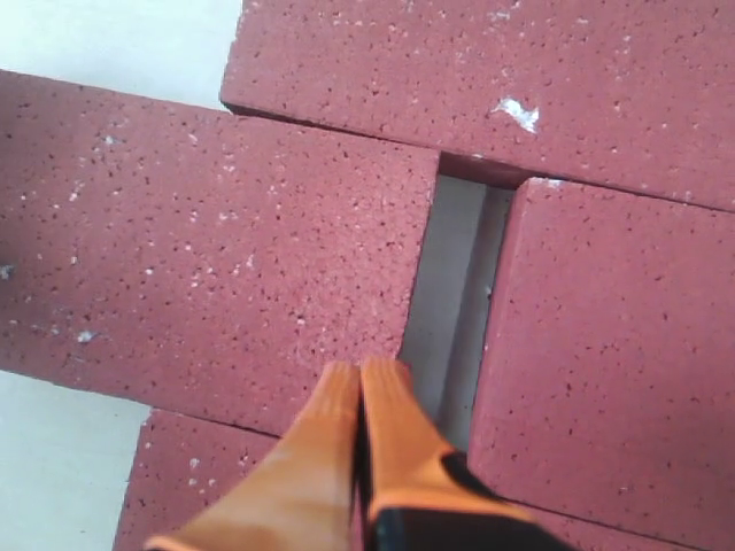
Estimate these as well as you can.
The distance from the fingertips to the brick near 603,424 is twelve centimetres.
